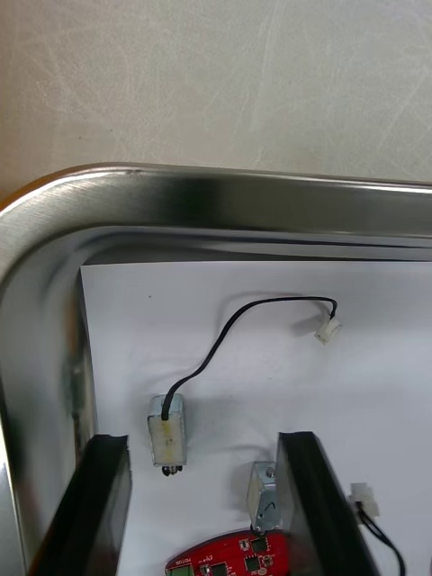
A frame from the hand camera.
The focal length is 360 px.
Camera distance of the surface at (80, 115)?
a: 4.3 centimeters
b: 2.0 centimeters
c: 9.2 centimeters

c

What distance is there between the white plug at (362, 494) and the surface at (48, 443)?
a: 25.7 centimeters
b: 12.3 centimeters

b

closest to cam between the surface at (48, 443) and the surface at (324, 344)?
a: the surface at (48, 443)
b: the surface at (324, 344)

a

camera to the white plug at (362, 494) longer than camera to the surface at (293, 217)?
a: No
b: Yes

b

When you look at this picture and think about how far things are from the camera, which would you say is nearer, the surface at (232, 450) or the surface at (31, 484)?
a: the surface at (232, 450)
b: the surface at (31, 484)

b

